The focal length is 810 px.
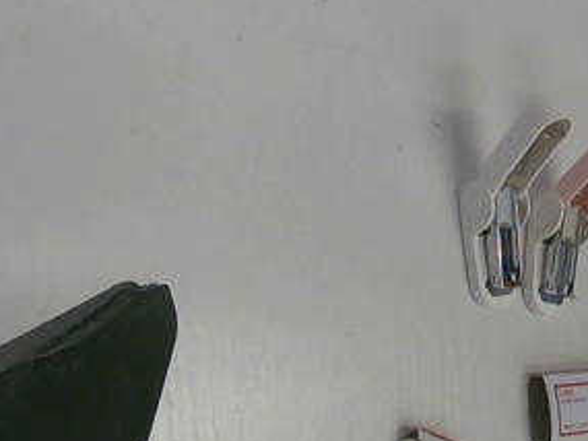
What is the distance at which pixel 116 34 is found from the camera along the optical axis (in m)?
0.346

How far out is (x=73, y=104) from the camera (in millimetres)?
334

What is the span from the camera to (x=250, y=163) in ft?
1.201

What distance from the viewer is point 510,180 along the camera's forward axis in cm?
39.7

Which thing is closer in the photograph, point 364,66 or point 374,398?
point 374,398

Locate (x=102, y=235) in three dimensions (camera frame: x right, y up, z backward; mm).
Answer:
(-75, -6, -331)

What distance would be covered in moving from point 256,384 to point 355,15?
7.38 inches

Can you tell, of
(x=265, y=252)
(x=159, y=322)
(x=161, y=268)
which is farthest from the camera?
(x=265, y=252)

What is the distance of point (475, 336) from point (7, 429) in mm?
339

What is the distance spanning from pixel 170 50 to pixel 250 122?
0.153ft

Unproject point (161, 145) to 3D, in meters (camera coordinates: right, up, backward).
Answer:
(-0.054, 0.032, -0.349)

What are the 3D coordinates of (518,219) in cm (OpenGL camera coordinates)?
(11.7, 0.1, -41.0)

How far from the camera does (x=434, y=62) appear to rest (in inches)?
16.73

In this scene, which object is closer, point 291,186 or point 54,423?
point 54,423

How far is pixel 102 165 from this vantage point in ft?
1.100

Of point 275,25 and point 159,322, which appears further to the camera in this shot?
point 275,25

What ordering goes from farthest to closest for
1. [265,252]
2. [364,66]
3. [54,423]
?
[364,66] → [265,252] → [54,423]

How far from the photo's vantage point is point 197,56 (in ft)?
1.187

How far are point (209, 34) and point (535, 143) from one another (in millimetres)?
160

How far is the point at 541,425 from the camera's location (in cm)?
42.0

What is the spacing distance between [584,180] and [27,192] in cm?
26.8

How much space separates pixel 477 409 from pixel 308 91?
179mm

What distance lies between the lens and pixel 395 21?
1.369 ft
